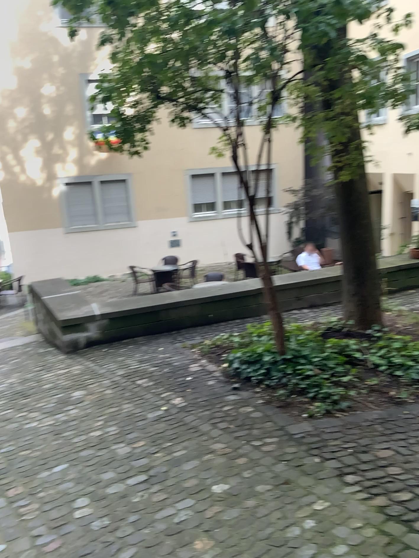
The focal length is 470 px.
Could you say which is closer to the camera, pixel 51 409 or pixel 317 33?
pixel 317 33

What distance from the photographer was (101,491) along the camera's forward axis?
2.57 m

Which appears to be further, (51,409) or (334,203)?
(334,203)

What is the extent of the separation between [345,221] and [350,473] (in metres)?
2.67

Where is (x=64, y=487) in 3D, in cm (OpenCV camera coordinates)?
(-81, 116, 264)

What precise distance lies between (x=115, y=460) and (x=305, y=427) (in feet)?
4.05

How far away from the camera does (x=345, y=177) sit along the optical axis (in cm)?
449

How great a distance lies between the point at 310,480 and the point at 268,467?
258 millimetres

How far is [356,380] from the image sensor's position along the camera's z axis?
148 inches

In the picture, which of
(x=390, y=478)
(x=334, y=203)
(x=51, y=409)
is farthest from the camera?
(x=334, y=203)

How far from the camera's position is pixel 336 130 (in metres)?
4.01

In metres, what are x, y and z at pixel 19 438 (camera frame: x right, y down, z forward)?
(-1.33, 1.12, 3.32)

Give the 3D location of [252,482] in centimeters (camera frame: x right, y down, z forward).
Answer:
(23, 109, 254)

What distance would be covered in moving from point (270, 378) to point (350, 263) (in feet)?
4.93

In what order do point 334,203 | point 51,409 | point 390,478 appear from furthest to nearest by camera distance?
point 334,203 > point 51,409 > point 390,478

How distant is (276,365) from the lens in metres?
4.02

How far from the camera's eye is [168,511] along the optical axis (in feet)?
7.74

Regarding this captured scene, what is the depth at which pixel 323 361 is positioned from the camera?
13.3 feet

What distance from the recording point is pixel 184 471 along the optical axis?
270 centimetres

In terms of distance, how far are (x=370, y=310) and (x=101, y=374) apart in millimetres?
2733

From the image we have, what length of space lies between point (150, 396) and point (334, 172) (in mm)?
2662

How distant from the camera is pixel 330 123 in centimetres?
389
